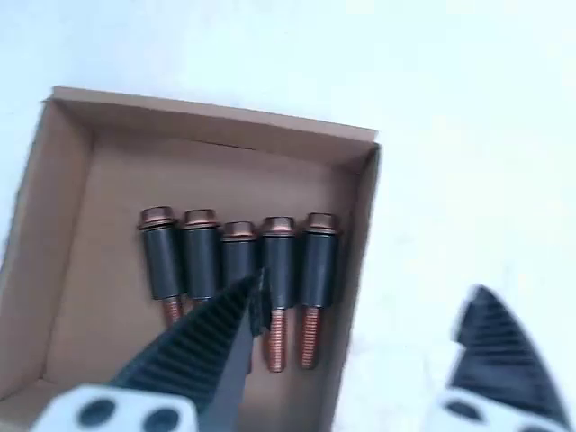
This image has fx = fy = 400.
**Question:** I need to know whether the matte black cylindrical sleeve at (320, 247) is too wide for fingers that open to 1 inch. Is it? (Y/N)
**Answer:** N

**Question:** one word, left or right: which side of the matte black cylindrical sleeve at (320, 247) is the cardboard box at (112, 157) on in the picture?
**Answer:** left

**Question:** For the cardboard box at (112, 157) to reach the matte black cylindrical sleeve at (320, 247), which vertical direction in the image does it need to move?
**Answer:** down

